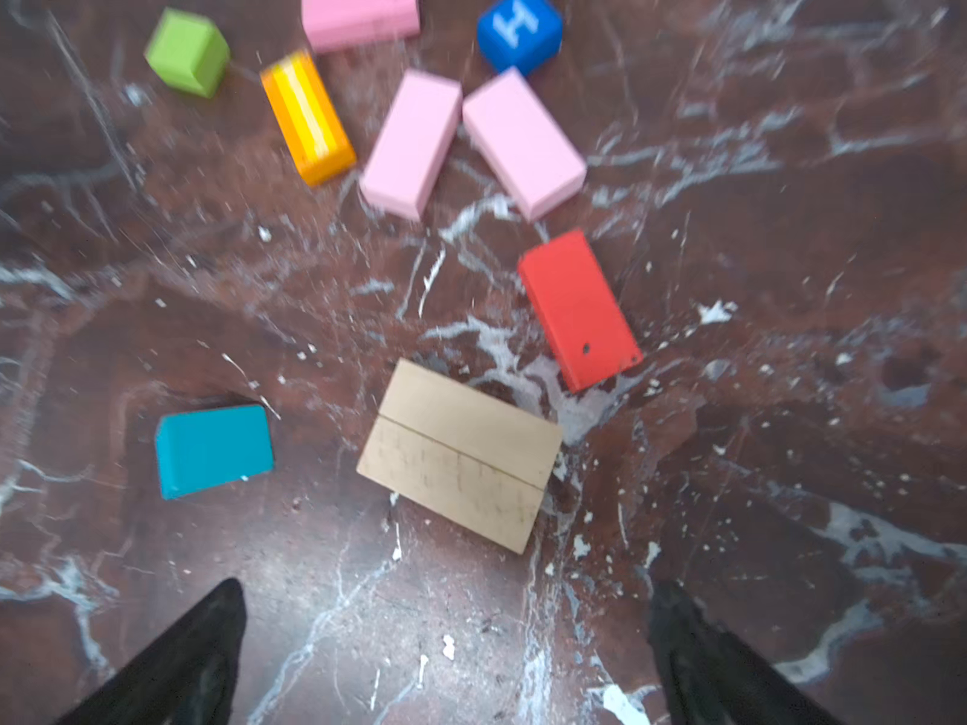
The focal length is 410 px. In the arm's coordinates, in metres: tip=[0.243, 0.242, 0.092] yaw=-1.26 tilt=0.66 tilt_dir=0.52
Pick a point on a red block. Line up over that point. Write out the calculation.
Red block: pixel (587, 330)
Where the gripper would land: (466, 533)
Gap right in the image ≈ 0.052 m
Gap up in the image ≈ 0.077 m
Image right, in the arm's axes = (cos(yaw), sin(yaw)) = (cos(-1.26), sin(-1.26)) = (0.306, -0.952)
Image up, in the arm's axes = (-sin(yaw), cos(yaw)) = (0.952, 0.306)
Move = gap right × image right + gap up × image up = 0.052 × (0.306, -0.952) + 0.077 × (0.952, 0.306) = (0.089, -0.026) m
Goal = tip + move = (0.243, 0.242) + (0.089, -0.026) = (0.332, 0.216) m
Distance to move = √(0.089² + (-0.026)²) = 0.093 m
Lined up already (within 0.02 m)? 0.093 ≥ 0.02, so no
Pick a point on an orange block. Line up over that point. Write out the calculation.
Orange block: pixel (318, 144)
Where the gripper would land: (466, 533)
Gap right in the image ≈ -0.071 m
Gap up in the image ≈ 0.169 m
Image right, in the arm's axes = (cos(yaw), sin(yaw)) = (cos(-1.26), sin(-1.26)) = (0.306, -0.952)
Image up, in the arm's axes = (-sin(yaw), cos(yaw)) = (0.952, 0.306)
Move = gap right × image right + gap up × image up = -0.071 × (0.306, -0.952) + 0.169 × (0.952, 0.306) = (0.139, 0.119) m
Goal = tip + move = (0.243, 0.242) + (0.139, 0.119) = (0.382, 0.361) m
Distance to move = √(0.139² + 0.119²) = 0.183 m
Lined up already (within 0.02 m)? 0.183 ≥ 0.02, so no
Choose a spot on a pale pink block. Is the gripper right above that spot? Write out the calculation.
Pale pink block: pixel (338, 26)
Where the gripper would land: (466, 533)
Gap right in the image ≈ -0.064 m
Gap up in the image ≈ 0.234 m
Image right, in the arm's axes = (cos(yaw), sin(yaw)) = (cos(-1.26), sin(-1.26)) = (0.306, -0.952)
Image up, in the arm's axes = (-sin(yaw), cos(yaw)) = (0.952, 0.306)
Move = gap right × image right + gap up × image up = -0.064 × (0.306, -0.952) + 0.234 × (0.952, 0.306) = (0.203, 0.133) m
Goal = tip + move = (0.243, 0.242) + (0.203, 0.133) = (0.446, 0.375) m
Distance to move = √(0.203² + 0.133²) = 0.243 m
Lined up (within 0.02 m)? 0.243 ≥ 0.02, so no
